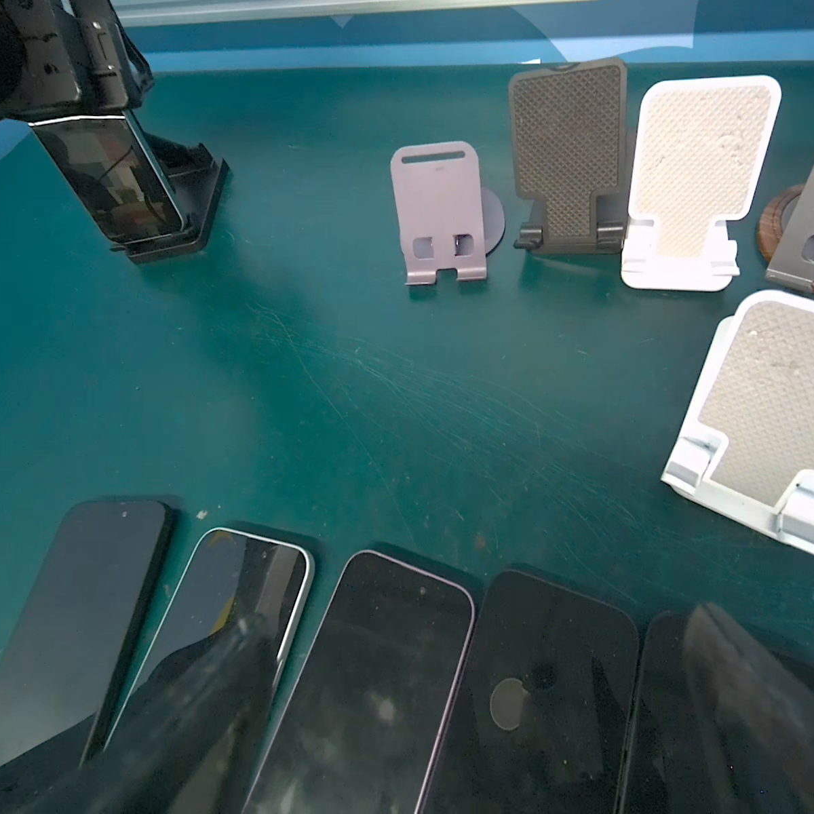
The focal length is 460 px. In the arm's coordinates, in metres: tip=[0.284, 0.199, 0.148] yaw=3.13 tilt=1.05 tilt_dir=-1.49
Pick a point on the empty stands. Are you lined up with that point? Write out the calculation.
Empty stands: at (570, 156)
Spot straight below the gripper: (514, 667)
Offset right in the picture ≈ 0.052 m
Offset up in the picture ≈ 0.245 m
Picture right, in the arm's axes = (cos(yaw), sin(yaw)) = (cos(3.13), sin(3.13)) = (-1.000, 0.012)
Picture up, in the arm's axes = (-sin(yaw), cos(yaw)) = (-0.012, -1.000)
Move = offset right × picture right + offset up × picture up = 0.052 × (-1.000, 0.012) + 0.245 × (-0.012, -1.000) = (-0.055, -0.244) m
New position = tip + move = (0.284, 0.199) + (-0.055, -0.244) = (0.229, -0.045) m
Length of the move = √((-0.055)² + (-0.244)²) = 0.250 m
Lined up (within 0.02 m)? 0.250 ≥ 0.02, so no
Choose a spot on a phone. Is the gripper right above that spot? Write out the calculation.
Phone: at (119, 177)
Spot straight below the gripper: (514, 667)
Offset right in the picture ≈ -0.279 m
Offset up in the picture ≈ 0.300 m
Picture right, in the arm's axes = (cos(yaw), sin(yaw)) = (cos(3.13), sin(3.13)) = (-1.000, 0.012)
Picture up, in the arm's axes = (-sin(yaw), cos(yaw)) = (-0.012, -1.000)
Move = offset right × picture right + offset up × picture up = -0.279 × (-1.000, 0.012) + 0.300 × (-0.012, -1.000) = (0.275, -0.303) m
New position = tip + move = (0.284, 0.199) + (0.275, -0.303) = (0.559, -0.104) m
Length of the move = √(0.275² + (-0.303)²) = 0.409 m
Lined up (within 0.02 m)? 0.409 ≥ 0.02, so no
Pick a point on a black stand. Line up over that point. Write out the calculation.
Black stand: at (192, 203)
Spot straight below the gripper: (514, 667)
Offset right in the picture ≈ -0.267 m
Offset up in the picture ≈ 0.335 m
Picture right, in the arm's axes = (cos(yaw), sin(yaw)) = (cos(3.13), sin(3.13)) = (-1.000, 0.012)
Picture up, in the arm's axes = (-sin(yaw), cos(yaw)) = (-0.012, -1.000)
Move = offset right × picture right + offset up × picture up = -0.267 × (-1.000, 0.012) + 0.335 × (-0.012, -1.000) = (0.263, -0.338) m
New position = tip + move = (0.284, 0.199) + (0.263, -0.338) = (0.547, -0.139) m
Length of the move = √(0.263² + (-0.338)²) = 0.428 m
Lined up already (within 0.02 m)? 0.428 ≥ 0.02, so no
